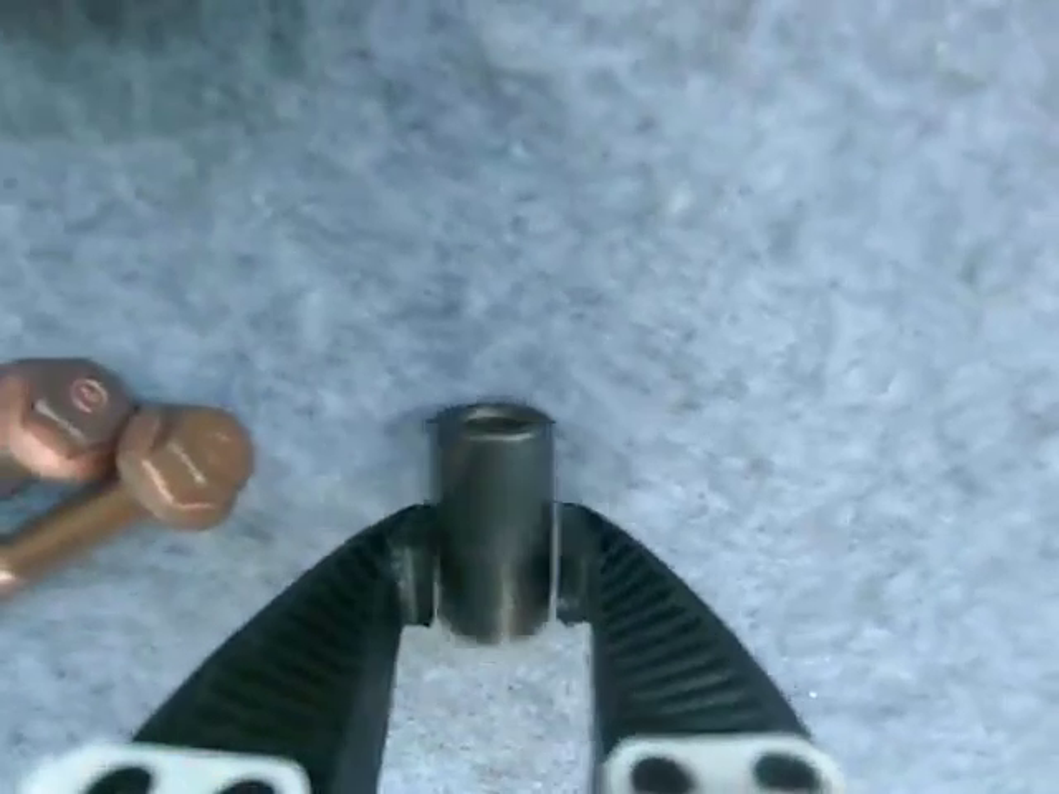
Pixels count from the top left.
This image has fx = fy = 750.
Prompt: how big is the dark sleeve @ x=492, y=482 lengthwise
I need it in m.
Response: Somewhere around 0.036m.

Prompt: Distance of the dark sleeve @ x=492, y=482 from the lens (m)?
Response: 0.104m, roughly.

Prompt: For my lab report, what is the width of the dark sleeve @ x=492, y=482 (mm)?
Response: Close to 17mm.

